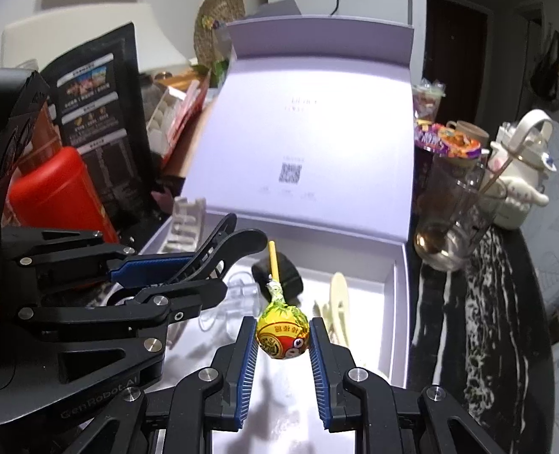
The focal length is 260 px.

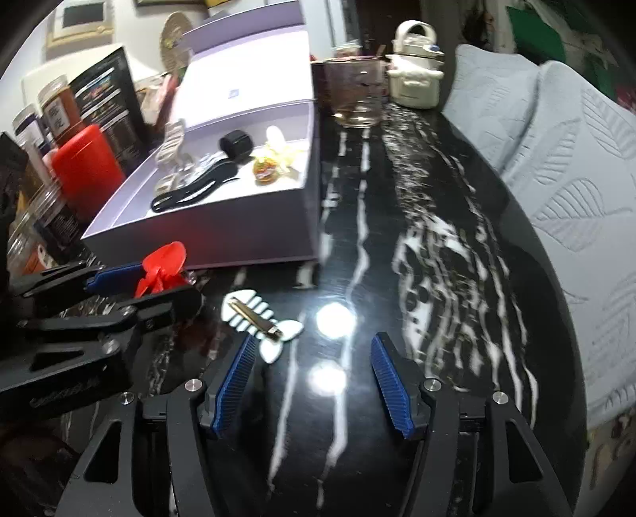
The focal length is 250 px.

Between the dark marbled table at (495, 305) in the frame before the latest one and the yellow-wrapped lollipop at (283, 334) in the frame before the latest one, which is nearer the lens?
Going with the yellow-wrapped lollipop.

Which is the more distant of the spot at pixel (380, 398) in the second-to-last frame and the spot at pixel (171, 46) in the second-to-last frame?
The farther one is the spot at pixel (171, 46) in the second-to-last frame.

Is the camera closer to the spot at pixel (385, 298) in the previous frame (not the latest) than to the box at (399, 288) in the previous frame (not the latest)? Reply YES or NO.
NO

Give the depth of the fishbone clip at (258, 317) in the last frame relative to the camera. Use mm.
It's 144 mm away.

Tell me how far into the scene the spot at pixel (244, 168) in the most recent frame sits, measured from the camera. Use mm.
About 272 mm.

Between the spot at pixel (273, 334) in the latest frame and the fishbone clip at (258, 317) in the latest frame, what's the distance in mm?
It's about 14 mm.

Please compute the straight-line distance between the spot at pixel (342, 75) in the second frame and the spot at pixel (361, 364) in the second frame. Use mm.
Best guess: 363 mm.

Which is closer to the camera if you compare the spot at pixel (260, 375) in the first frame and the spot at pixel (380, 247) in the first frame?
Looks like the spot at pixel (260, 375) in the first frame.

